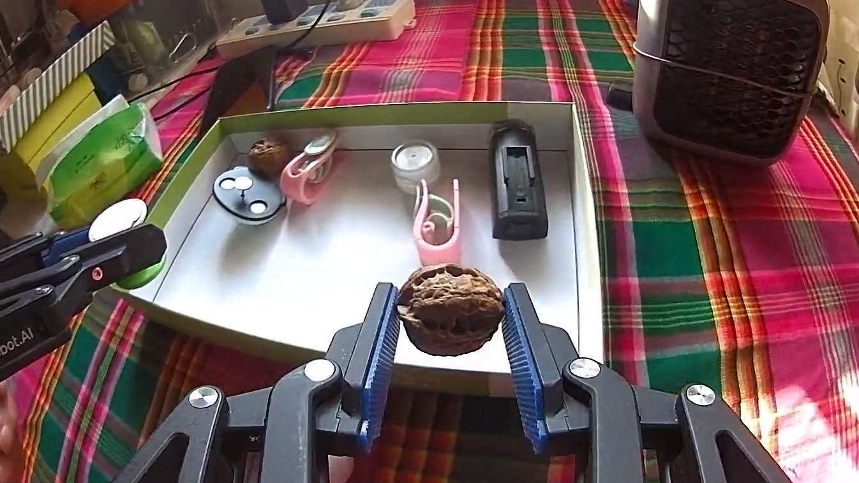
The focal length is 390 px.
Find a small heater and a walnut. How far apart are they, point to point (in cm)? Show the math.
Small heater: at (731, 19), depth ≈ 14.6 cm
Walnut: at (447, 307), depth ≈ 10.5 cm
Difference in the image plane ≈ 18.7 cm
Depth difference = 14.6 - 10.5 = 4.1 cm
Distance = sqrt(difference in the image plane^2 + depth difference^2) = sqrt(18.7^2 + 4.1^2) = 19.1 cm
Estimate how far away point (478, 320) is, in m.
0.107
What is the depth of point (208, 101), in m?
0.328
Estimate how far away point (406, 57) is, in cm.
33.9
